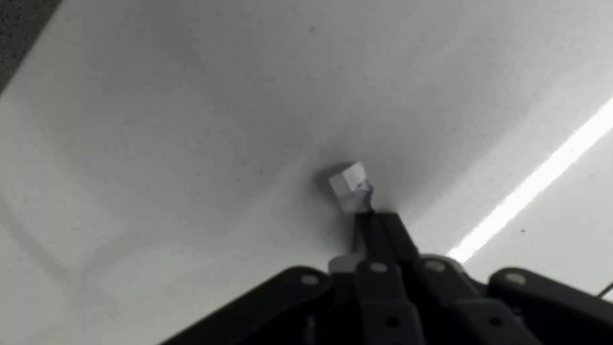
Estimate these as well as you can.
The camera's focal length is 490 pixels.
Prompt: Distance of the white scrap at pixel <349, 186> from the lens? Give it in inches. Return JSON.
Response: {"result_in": 6.4}

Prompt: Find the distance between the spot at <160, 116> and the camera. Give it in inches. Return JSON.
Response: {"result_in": 6.2}

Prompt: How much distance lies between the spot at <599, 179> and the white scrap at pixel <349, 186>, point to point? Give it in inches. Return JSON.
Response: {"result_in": 3.3}

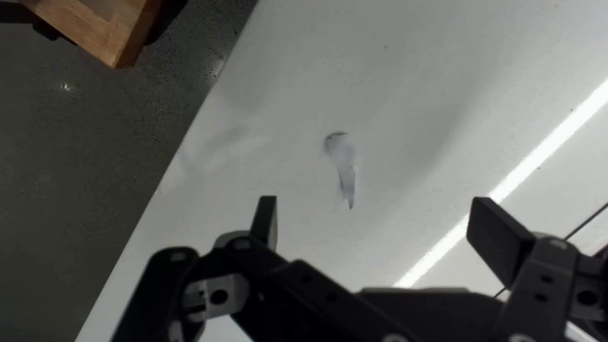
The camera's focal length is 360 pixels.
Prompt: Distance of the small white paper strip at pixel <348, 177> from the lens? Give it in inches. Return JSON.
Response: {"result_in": 7.8}

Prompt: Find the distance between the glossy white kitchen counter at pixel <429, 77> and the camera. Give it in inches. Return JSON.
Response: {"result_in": 6.8}

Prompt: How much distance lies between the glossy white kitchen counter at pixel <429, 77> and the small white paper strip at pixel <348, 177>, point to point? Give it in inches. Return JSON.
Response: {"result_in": 2.6}

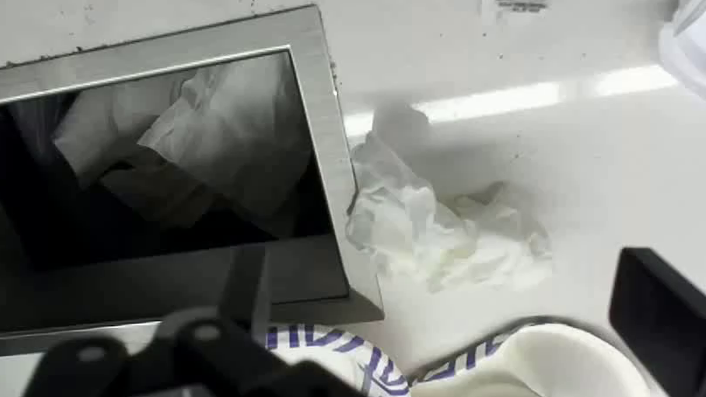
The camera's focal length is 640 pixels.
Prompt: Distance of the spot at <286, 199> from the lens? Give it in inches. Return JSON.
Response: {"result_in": 22.4}

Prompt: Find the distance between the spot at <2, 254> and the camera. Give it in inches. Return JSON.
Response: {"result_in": 17.5}

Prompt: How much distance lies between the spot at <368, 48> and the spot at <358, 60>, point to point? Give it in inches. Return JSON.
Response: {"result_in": 0.3}

